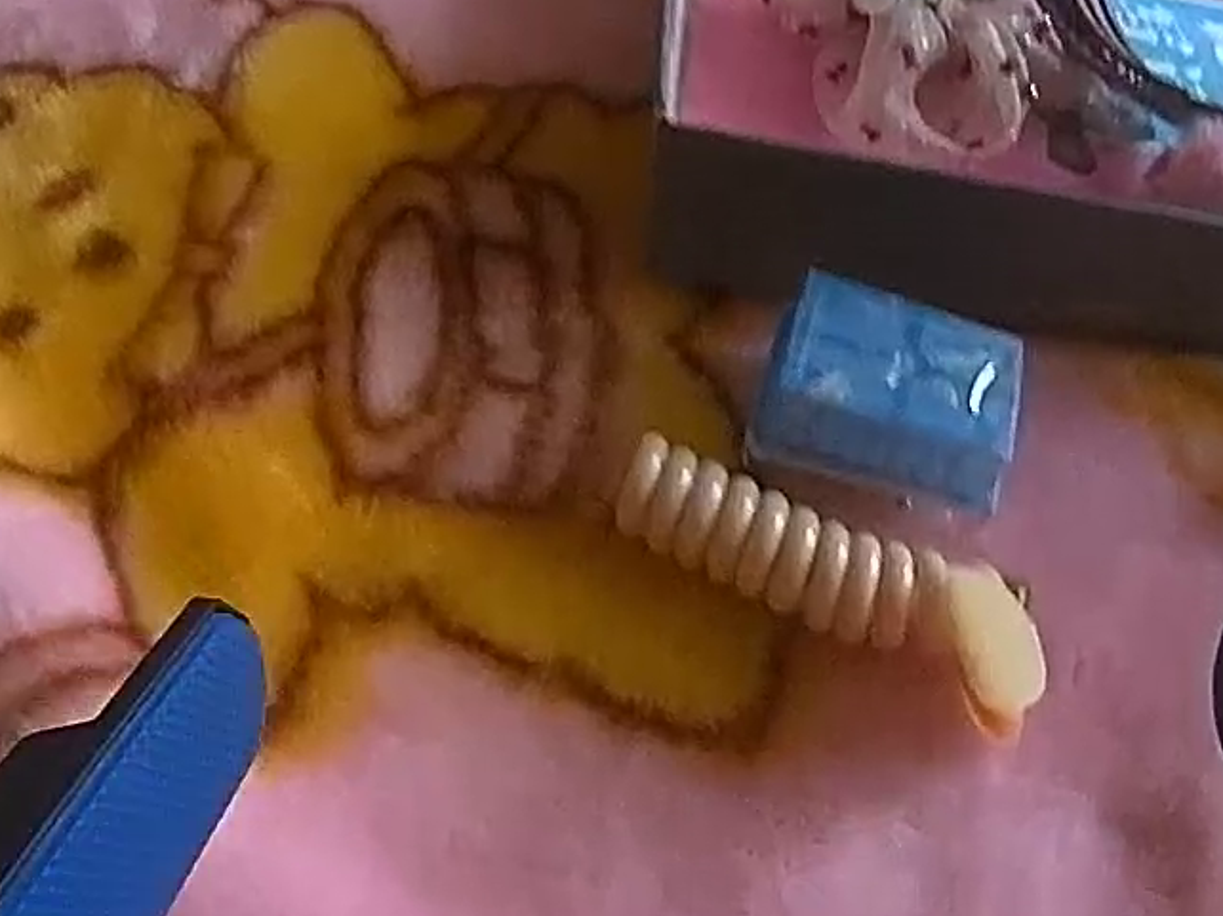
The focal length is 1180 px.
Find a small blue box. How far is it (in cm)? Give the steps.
Pixel: (886, 391)
Edges: (771, 363), (1018, 419)
Size in the image = √((1018 - 771)² + (419 - 363)²) = 253 px
Real size ≈ 4.4 cm
Depth = focal length · real size / size in the image = 1180 · 4.4 / 253 = 20.5 cm
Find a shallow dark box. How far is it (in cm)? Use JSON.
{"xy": [738, 210], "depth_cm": 21.9}
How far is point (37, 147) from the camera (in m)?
0.237
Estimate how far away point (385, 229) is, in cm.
23.2
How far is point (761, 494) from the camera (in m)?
0.188
